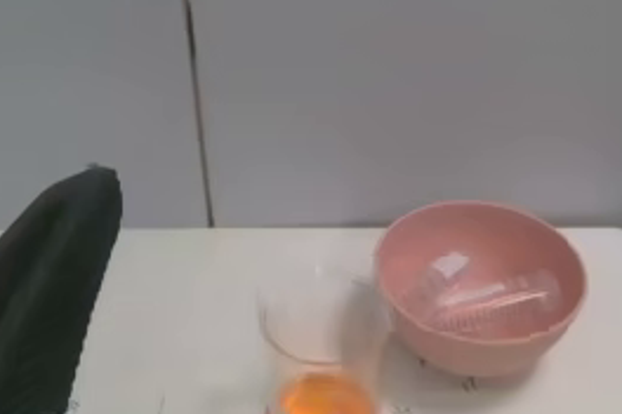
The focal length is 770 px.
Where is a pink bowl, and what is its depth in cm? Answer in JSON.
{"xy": [512, 248], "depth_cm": 59.4}
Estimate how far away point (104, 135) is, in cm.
61.5
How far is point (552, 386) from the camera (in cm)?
54.8
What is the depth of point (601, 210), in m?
0.689
